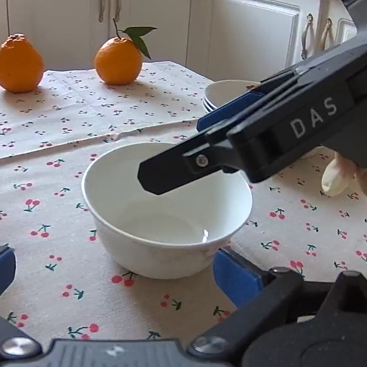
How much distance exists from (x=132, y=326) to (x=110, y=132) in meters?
0.252

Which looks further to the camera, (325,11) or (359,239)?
(325,11)

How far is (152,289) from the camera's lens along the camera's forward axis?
20.3cm

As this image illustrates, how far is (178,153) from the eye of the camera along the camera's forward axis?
146mm

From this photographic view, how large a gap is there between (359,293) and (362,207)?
0.903 ft

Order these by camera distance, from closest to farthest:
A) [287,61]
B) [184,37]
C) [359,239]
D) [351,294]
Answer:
1. [351,294]
2. [359,239]
3. [287,61]
4. [184,37]

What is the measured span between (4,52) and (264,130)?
45.8 centimetres

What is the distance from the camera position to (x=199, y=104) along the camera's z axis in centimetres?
50.1

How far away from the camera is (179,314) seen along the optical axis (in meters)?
0.190

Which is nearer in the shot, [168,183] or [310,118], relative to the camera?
[310,118]

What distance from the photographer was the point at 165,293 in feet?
0.661

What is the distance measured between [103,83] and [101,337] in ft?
1.510

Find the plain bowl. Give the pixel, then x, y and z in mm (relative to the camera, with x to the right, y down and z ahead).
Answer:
(167, 210), at (-13, 21, 257)

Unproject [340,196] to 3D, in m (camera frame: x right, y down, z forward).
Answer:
(0.175, 0.015, 0.330)

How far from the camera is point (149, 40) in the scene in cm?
125.0

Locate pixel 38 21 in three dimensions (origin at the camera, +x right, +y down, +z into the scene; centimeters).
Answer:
(-48.3, -56.9, 95.3)

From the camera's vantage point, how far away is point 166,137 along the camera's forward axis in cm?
38.5

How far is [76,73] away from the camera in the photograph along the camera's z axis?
0.559 metres
